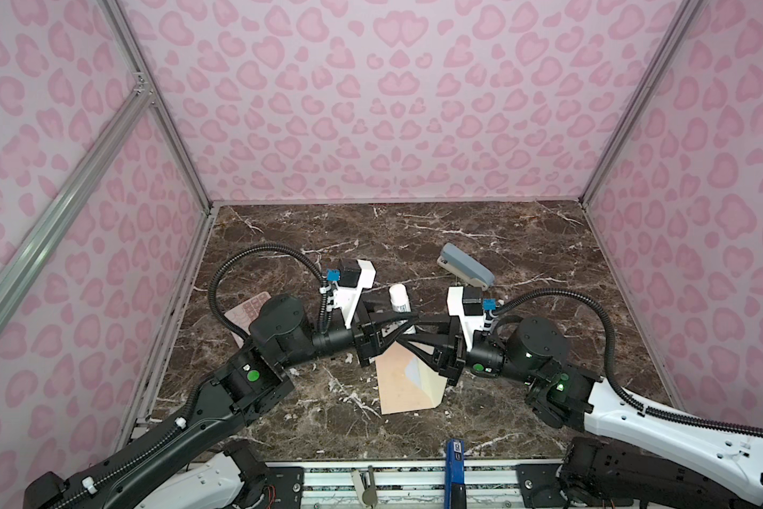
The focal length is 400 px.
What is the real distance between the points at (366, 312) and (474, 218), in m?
0.711
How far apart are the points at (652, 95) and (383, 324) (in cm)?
90.1
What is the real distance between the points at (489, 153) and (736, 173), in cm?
54.0
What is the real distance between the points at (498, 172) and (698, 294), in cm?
56.5
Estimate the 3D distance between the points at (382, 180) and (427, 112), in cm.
25.5
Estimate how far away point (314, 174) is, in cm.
119.4
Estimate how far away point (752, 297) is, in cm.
74.3
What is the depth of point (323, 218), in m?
1.194
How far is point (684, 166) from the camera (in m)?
0.891
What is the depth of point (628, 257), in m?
1.087
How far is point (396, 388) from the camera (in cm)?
86.9
